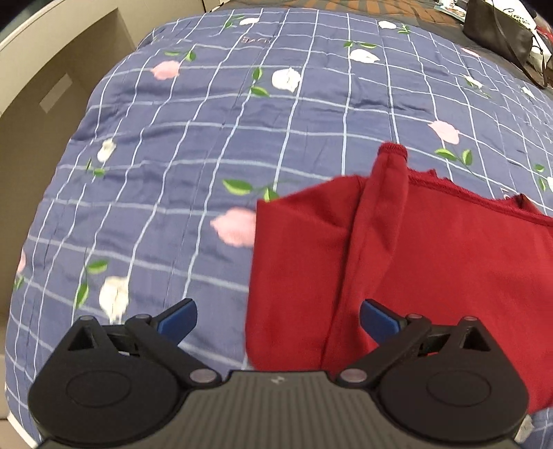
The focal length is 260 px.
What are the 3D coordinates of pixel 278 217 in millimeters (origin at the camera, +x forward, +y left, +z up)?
(226, 0, 20)

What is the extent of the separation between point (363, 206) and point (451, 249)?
95mm

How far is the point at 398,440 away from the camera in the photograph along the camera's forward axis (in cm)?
3.6

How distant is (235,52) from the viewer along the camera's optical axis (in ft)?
1.18

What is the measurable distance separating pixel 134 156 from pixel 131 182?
0.151 ft

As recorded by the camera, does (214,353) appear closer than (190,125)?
Yes

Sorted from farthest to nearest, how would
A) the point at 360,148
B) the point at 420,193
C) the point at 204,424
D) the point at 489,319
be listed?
the point at 360,148 → the point at 420,193 → the point at 489,319 → the point at 204,424

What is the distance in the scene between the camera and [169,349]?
7.1 cm

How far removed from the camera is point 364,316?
135 millimetres

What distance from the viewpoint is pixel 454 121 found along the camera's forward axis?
11.46 inches

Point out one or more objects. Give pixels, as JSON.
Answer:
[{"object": "dark bag", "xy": [498, 35]}, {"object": "beige cabinet", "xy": [45, 90]}]

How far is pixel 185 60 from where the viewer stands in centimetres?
34.3

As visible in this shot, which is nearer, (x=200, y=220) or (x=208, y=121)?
(x=200, y=220)

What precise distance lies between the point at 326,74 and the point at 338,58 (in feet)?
0.20

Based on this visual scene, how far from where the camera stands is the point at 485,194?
25.0 cm

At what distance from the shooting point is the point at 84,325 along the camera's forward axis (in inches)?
2.93

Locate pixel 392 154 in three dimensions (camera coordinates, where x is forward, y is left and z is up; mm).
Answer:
(197, -97, 73)

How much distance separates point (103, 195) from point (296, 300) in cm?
28.7
